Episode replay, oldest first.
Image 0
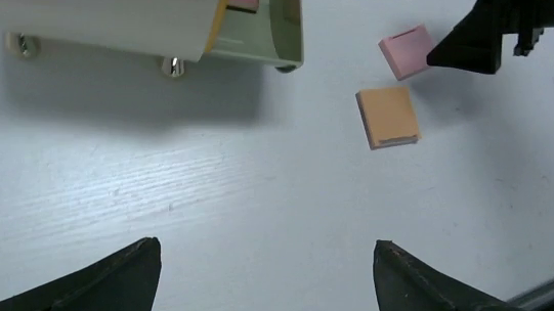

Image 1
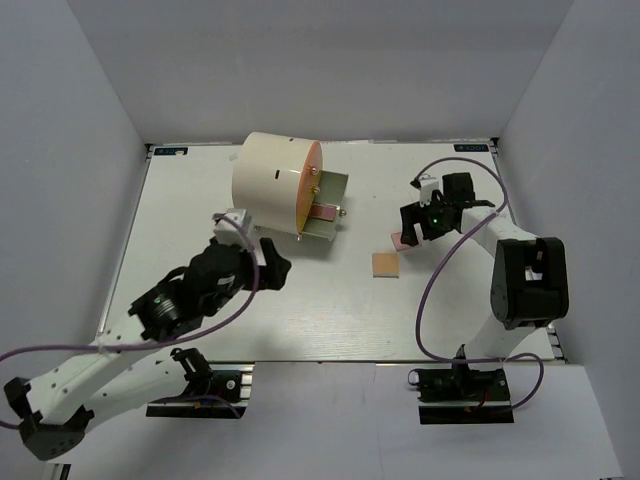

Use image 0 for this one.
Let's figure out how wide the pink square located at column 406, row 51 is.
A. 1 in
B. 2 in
B
